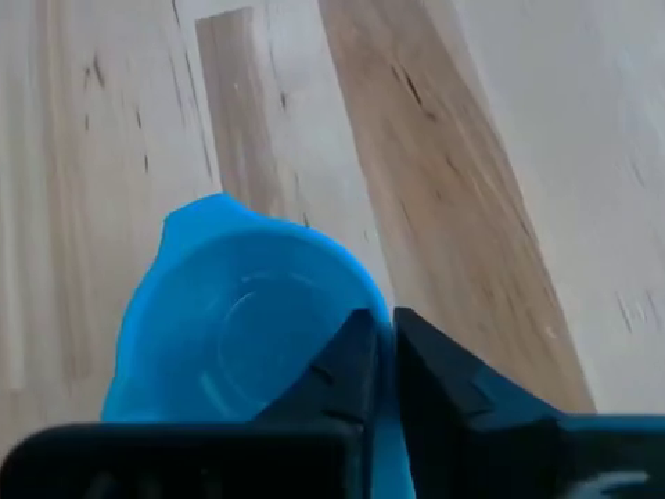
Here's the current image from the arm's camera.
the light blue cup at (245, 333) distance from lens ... 12.1 cm.
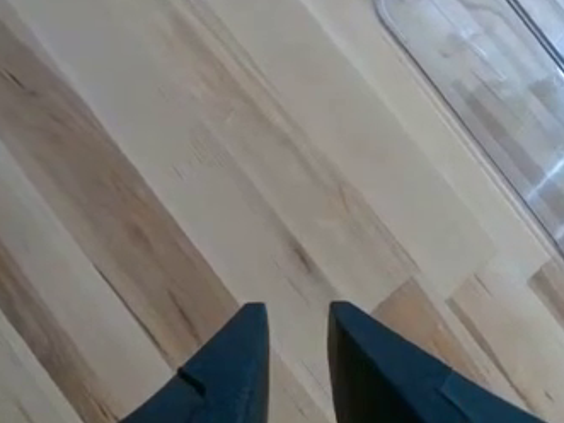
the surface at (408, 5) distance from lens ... 33.9 cm.
